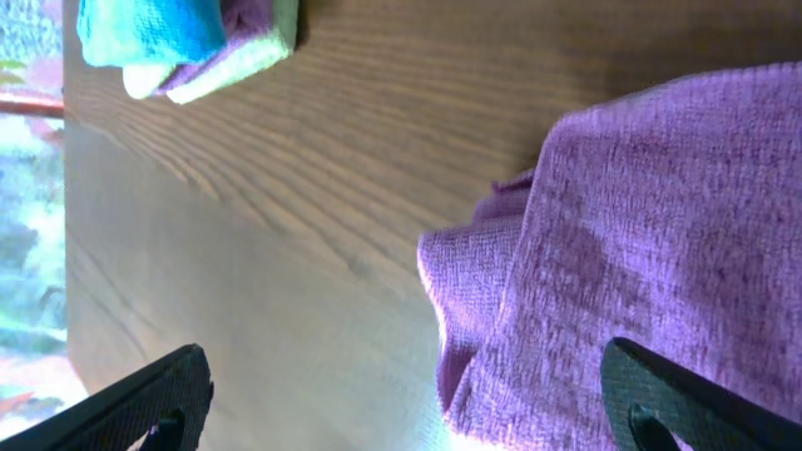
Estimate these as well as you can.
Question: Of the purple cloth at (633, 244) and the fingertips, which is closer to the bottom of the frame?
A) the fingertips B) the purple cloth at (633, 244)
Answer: A

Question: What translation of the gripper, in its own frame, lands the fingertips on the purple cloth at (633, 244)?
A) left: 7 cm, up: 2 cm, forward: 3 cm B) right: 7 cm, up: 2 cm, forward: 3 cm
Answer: B

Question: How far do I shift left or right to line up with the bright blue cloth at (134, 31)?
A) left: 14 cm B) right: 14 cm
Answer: A

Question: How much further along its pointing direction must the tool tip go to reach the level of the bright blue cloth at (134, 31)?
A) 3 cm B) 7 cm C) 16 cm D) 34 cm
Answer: C

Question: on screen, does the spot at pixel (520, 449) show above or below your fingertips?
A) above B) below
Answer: B

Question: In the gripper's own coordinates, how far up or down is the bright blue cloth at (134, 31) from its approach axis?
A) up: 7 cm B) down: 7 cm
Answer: A

